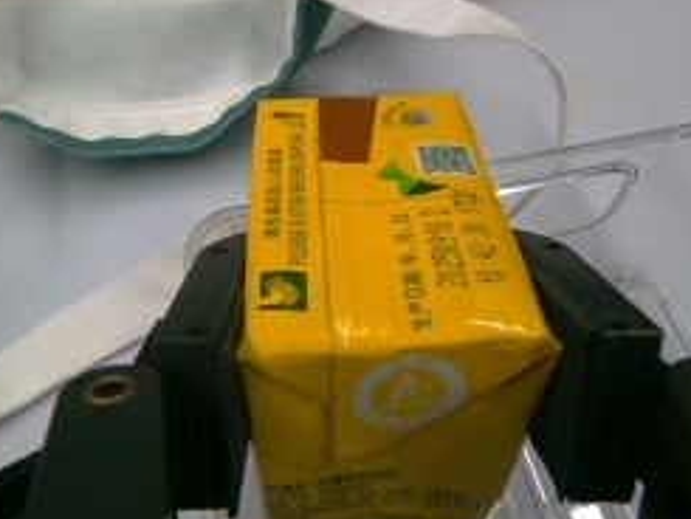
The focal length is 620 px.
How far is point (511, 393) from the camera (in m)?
0.076
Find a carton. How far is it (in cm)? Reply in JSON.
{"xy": [399, 353], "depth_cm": 6.9}
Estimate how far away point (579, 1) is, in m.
0.317
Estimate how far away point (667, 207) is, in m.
0.244
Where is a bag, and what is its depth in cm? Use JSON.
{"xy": [100, 21], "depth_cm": 25.3}
